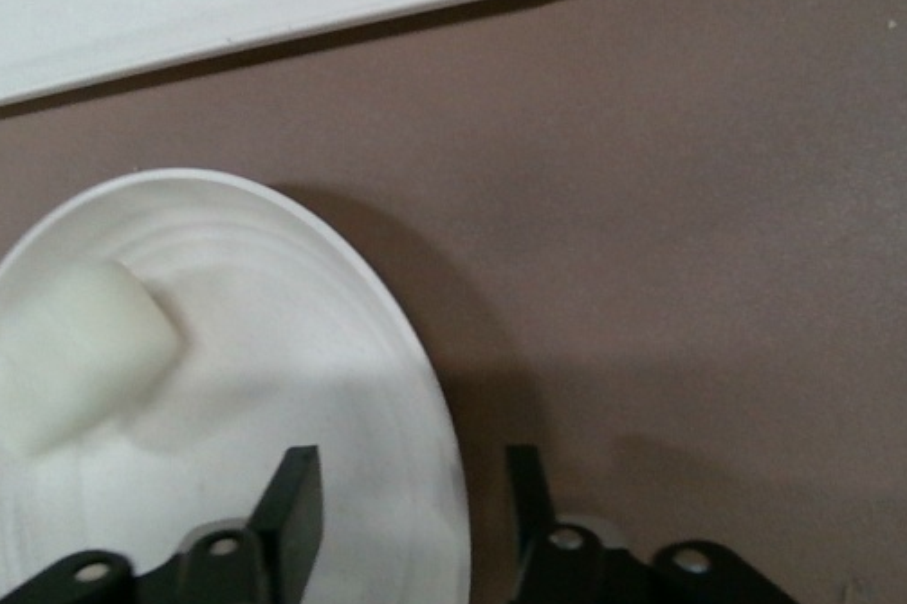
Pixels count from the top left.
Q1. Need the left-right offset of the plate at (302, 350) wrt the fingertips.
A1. 3.4 cm left

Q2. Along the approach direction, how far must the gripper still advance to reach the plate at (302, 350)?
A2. 4.1 cm

